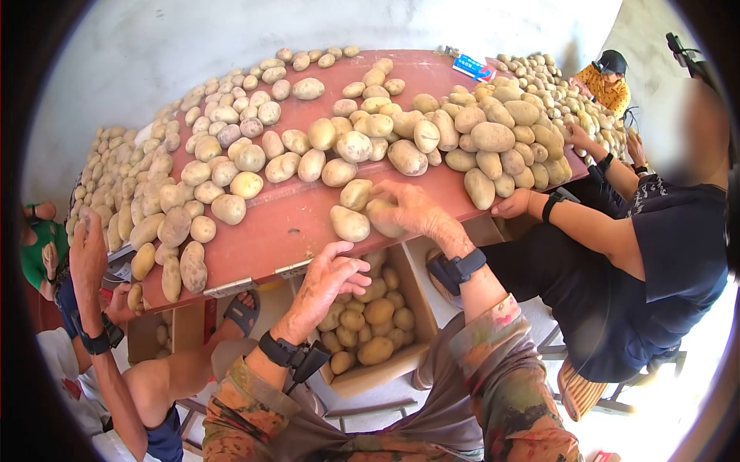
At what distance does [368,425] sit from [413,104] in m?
0.950

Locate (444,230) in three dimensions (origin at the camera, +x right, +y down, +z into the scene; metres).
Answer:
(0.082, 0.006, 0.306)

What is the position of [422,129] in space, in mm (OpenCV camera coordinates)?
(75, -180, 415)

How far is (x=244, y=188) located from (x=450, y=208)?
40.4 centimetres

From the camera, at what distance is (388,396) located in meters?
0.607

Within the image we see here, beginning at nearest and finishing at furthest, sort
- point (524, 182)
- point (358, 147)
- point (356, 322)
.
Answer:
1. point (358, 147)
2. point (524, 182)
3. point (356, 322)

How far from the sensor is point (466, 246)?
297 mm

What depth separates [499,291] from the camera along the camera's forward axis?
0.907ft

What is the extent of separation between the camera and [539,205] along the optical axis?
17.27 inches

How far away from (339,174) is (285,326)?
10.50 inches

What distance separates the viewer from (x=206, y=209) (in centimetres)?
38.5

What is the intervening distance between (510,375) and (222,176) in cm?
55.5

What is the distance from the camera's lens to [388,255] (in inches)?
26.44

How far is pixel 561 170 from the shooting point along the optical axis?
1.598 ft

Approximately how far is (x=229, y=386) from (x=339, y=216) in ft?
1.017

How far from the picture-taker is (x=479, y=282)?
281 millimetres

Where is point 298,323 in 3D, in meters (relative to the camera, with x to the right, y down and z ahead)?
(-0.105, 0.122, 0.266)

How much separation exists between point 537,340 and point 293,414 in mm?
894

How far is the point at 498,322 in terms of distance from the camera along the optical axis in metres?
0.257

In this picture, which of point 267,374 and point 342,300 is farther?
point 342,300

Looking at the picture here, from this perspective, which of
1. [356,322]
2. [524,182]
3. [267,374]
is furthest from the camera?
[356,322]

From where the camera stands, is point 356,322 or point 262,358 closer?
point 262,358

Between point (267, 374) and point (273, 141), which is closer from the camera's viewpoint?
point (267, 374)
